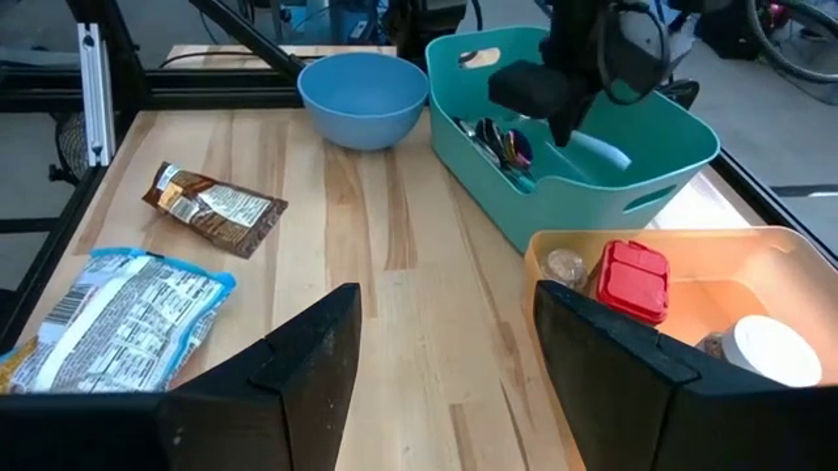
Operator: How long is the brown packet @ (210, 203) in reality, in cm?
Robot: 12.7 cm
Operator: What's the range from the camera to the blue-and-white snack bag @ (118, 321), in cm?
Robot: 27.9 cm
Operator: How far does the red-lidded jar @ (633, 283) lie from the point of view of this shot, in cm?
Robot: 29.9 cm
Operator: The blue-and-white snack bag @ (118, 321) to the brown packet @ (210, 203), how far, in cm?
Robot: 16.3 cm
